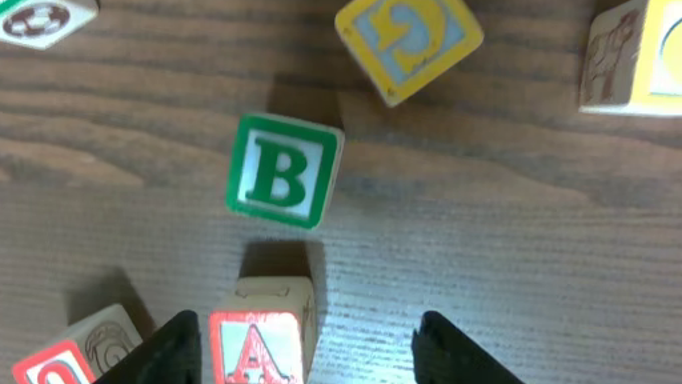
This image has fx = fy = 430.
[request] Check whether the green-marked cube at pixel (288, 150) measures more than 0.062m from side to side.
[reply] Nope
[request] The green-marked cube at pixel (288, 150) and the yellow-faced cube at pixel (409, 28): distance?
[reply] 0.047m
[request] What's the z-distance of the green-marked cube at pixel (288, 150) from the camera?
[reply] 0.126m
